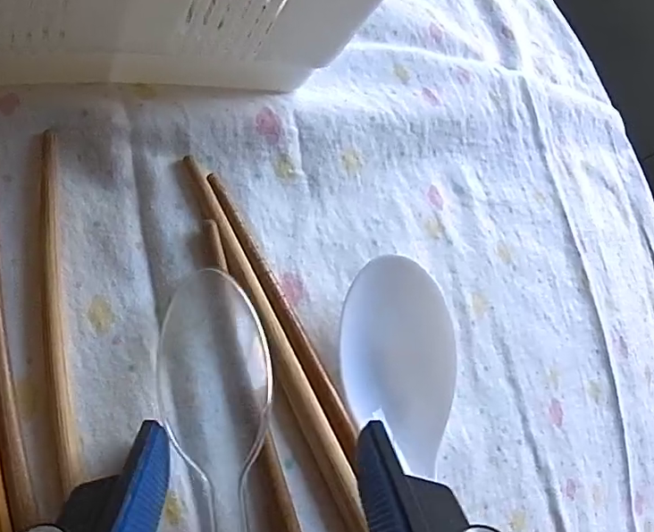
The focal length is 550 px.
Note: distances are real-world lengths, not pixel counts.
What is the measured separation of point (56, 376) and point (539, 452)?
0.518 ft

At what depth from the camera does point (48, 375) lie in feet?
0.370

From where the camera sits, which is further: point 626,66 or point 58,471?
point 626,66

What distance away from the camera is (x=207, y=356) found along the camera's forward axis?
0.134m

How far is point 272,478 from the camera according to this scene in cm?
13.1

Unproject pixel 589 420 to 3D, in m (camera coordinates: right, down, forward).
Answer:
(0.106, 0.059, 0.196)

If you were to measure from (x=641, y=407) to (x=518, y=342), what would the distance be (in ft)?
0.290

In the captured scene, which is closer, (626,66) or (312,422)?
(312,422)

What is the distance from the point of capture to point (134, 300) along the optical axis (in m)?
0.130

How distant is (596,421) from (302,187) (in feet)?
0.488

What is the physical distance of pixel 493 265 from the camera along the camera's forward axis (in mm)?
195

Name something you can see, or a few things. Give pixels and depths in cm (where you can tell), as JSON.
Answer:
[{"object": "white plastic spoon", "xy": [400, 343], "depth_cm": 15.7}, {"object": "clear plastic spoon", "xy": [217, 361]}]

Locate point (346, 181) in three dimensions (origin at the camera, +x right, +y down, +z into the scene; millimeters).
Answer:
(6, -27, 174)

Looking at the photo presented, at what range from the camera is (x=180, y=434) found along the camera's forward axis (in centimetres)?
12.5

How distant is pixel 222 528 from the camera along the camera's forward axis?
12.1 centimetres

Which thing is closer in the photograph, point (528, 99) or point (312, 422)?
point (312, 422)

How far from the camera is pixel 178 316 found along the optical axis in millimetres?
134
